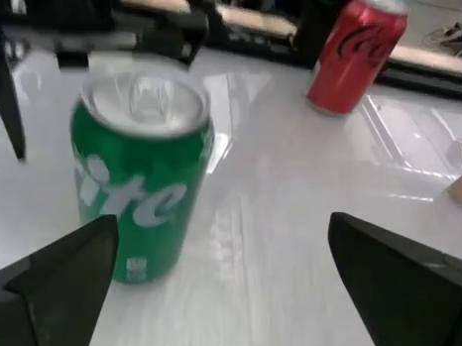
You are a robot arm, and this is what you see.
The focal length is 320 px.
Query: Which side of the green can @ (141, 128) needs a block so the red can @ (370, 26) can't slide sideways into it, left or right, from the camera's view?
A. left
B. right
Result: B
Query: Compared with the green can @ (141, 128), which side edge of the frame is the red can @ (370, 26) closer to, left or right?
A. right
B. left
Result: A
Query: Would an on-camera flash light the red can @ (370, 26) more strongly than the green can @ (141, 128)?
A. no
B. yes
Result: A
